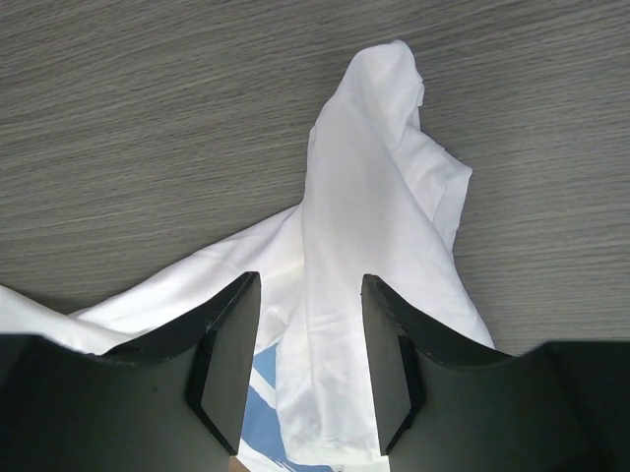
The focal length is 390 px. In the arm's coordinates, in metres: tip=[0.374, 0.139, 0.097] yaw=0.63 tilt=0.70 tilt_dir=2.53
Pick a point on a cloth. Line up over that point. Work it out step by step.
Cloth: pixel (379, 210)
Spot straight below the gripper: (335, 252)
Gap right in the image ≈ 0.021 m
Gap up in the image ≈ 0.023 m
Image right, in the arm's axes = (cos(yaw), sin(yaw)) = (cos(0.63), sin(0.63)) = (0.808, 0.589)
Image up, in the arm's axes = (-sin(yaw), cos(yaw)) = (-0.589, 0.808)
Move = gap right × image right + gap up × image up = 0.021 × (0.808, 0.589) + 0.023 × (-0.589, 0.808) = (0.003, 0.031) m
New position = tip + move = (0.374, 0.139) + (0.003, 0.031) = (0.377, 0.170) m
Distance to move = √(0.003² + 0.031²) = 0.031 m
Already lined up (within 0.02 m)? 0.031 ≥ 0.02, so no
